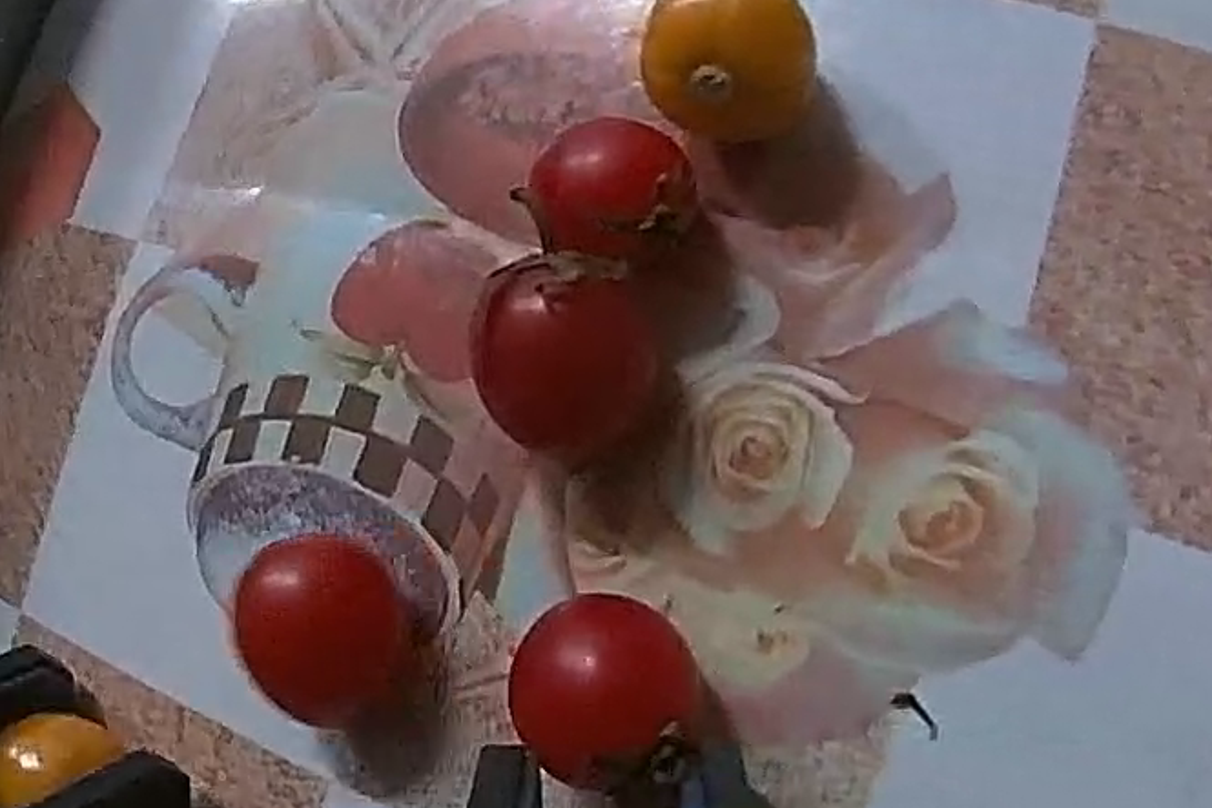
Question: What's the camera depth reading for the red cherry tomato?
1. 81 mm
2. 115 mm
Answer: 2

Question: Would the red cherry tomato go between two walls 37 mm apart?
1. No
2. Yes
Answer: 2

